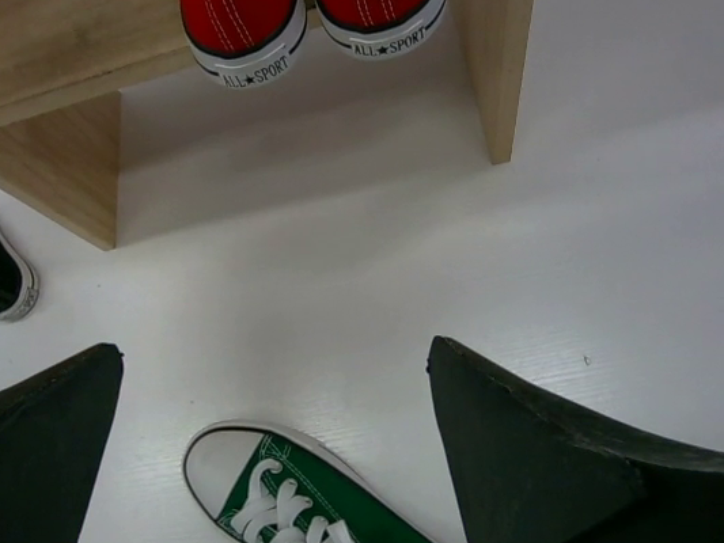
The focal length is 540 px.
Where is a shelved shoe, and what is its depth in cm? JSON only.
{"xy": [242, 2], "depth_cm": 23.7}
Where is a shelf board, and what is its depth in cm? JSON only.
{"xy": [49, 33], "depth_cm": 34.8}
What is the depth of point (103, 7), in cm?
34.0
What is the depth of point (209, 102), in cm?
57.0
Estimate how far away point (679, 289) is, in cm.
38.4
